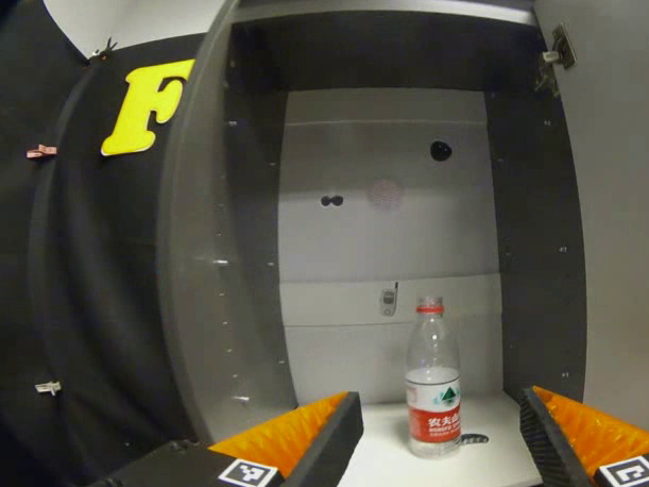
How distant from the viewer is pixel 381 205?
535 millimetres

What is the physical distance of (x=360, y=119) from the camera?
0.552 metres

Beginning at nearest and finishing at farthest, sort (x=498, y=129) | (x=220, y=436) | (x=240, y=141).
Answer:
(x=220, y=436)
(x=240, y=141)
(x=498, y=129)

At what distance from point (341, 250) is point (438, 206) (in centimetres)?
17.6

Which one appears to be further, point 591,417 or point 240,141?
point 240,141

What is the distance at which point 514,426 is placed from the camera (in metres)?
0.340

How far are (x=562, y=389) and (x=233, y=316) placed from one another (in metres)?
0.373

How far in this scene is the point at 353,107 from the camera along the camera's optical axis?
55.4 cm

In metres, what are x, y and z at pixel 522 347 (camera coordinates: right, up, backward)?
(0.266, -0.173, -0.399)

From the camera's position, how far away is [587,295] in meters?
0.236

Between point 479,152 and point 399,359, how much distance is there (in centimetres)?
42.5

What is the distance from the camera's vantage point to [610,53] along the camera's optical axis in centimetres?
15.9

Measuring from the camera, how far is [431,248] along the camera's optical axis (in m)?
0.521

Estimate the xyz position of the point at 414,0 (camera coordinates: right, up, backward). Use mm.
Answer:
(70, 305, -278)

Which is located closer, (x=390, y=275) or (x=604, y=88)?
(x=604, y=88)

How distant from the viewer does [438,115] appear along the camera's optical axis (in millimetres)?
537

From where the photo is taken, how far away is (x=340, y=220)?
54.1 cm

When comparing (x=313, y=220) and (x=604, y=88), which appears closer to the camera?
(x=604, y=88)

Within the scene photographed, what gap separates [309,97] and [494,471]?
0.684m

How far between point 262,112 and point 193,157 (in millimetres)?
213

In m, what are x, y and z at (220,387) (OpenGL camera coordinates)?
(-0.112, -0.152, -0.294)

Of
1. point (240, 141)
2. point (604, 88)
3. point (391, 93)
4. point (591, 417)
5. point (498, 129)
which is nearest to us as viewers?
point (591, 417)

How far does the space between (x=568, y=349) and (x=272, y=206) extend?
0.458 meters
